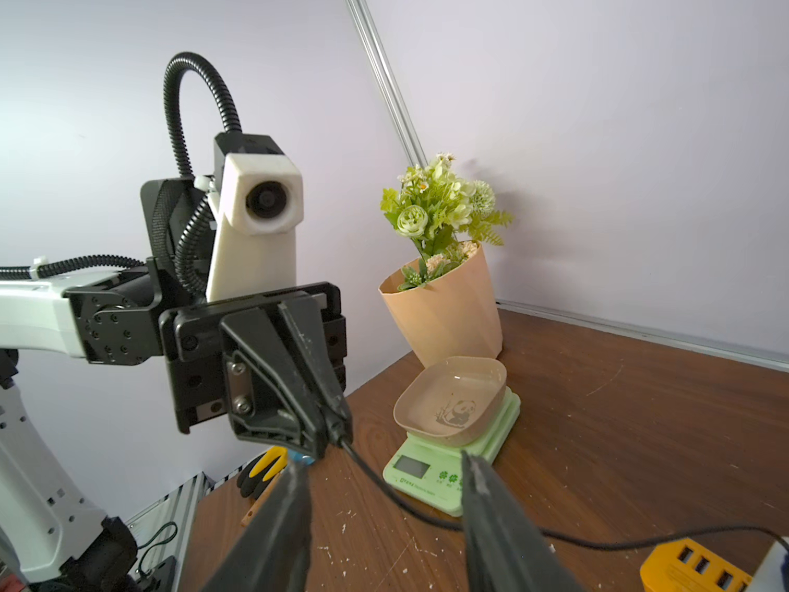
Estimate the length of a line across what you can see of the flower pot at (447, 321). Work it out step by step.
Real size ≈ 16.8 cm
Edge pixels: (397, 324), (494, 300)
Apparent size = √((494 − 397)² + (324 − 300)²) = 100 px
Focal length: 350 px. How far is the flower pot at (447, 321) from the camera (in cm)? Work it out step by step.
Distance = focal length × real size / apparent size = 350 × 16.8 / 100 = 58.8 cm
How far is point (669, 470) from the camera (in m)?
0.330
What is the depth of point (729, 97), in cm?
33.0
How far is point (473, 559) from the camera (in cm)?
6.6
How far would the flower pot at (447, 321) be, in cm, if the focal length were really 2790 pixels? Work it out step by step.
Distance = focal length × real size / apparent size = 2790 × 16.8 / 100 = 468.7 cm
